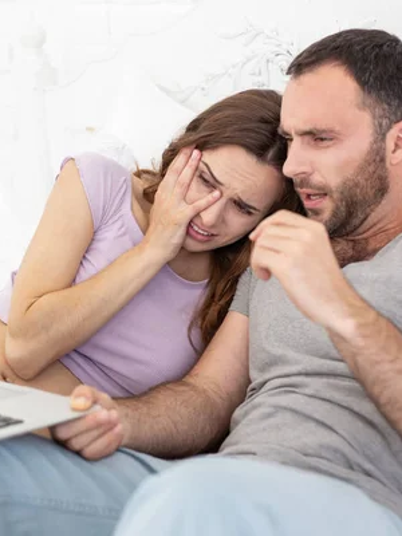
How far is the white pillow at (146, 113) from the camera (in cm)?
190.8
